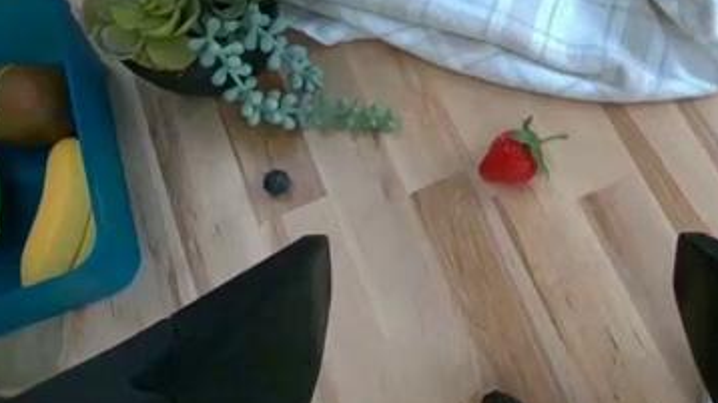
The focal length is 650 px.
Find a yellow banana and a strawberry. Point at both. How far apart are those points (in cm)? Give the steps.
Yellow banana: pixel (61, 239), depth ≈ 34.6 cm
Strawberry: pixel (514, 155), depth ≈ 37.4 cm
Difference across the image ≈ 25.0 cm
Depth difference = 37.4 - 34.6 = 2.8 cm
Distance = sqrt(difference across the image^2 + depth difference^2) = sqrt(25.0^2 + 2.8^2) = 25.2 cm
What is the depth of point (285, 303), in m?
0.084
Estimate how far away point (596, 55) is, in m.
0.410
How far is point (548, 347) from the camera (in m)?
0.356
